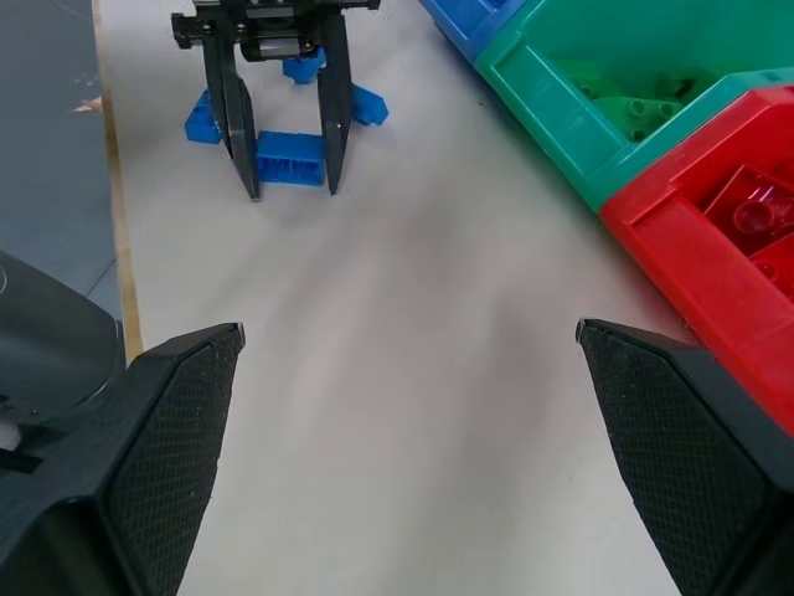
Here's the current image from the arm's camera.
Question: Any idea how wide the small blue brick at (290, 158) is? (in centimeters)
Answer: 3.0

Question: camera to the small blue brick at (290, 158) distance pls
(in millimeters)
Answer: 223

